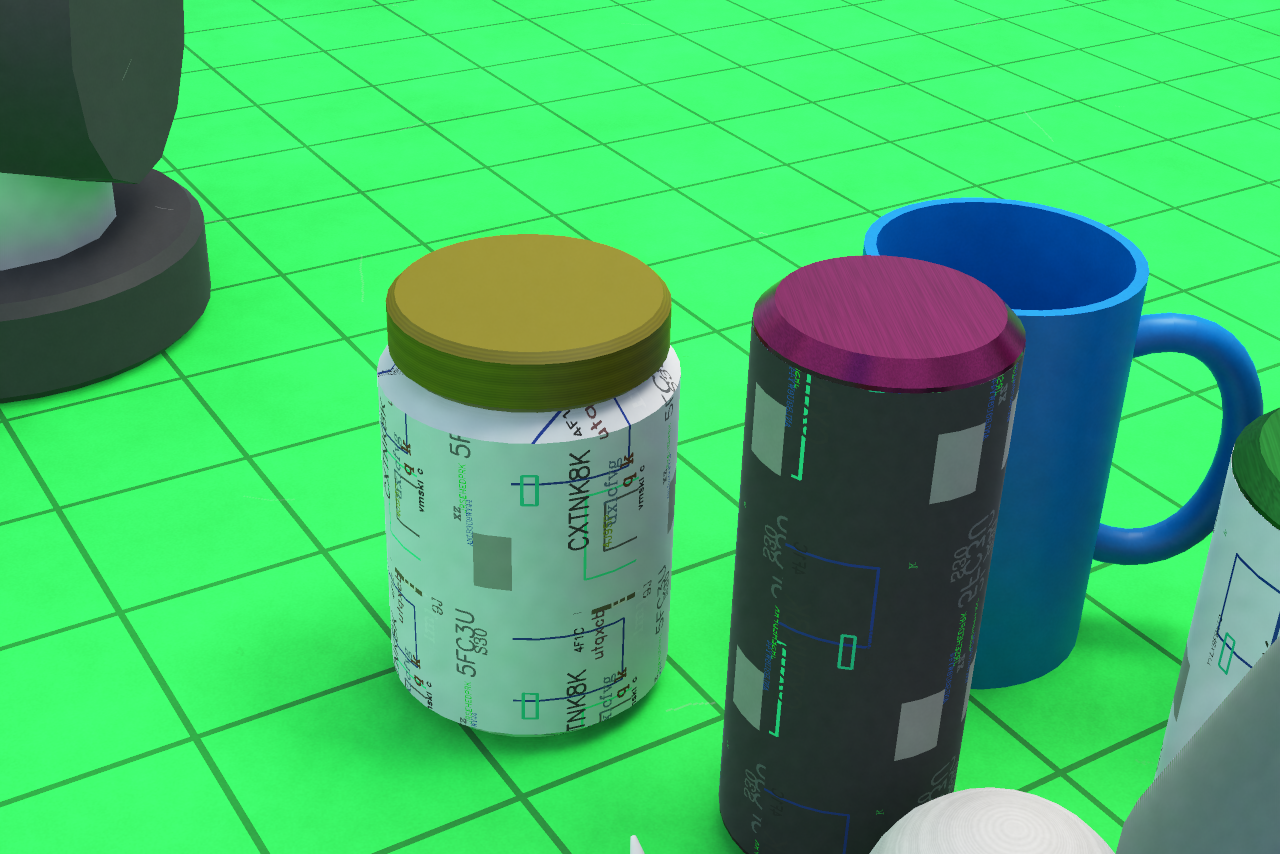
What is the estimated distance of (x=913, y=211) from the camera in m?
0.441

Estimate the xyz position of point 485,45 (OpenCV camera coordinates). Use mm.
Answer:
(-79, -196, 883)

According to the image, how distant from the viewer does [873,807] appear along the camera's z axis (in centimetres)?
36.5

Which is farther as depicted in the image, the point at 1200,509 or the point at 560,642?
the point at 1200,509

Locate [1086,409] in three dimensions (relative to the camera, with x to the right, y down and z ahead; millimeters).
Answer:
(106, -4, 408)

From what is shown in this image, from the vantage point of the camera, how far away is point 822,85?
0.845 m

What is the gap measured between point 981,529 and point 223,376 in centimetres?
31.6

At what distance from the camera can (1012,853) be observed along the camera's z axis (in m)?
0.315

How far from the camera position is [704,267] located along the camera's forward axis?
2.167 ft

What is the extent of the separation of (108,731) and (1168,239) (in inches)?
18.33

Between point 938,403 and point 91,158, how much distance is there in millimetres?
323

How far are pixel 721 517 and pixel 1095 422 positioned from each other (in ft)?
0.435

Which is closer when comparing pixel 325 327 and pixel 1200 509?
pixel 1200 509

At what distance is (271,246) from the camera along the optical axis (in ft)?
2.183

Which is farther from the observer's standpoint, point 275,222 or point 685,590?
point 275,222

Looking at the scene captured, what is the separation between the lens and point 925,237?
44.8 centimetres

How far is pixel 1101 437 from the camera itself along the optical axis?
1.371 feet
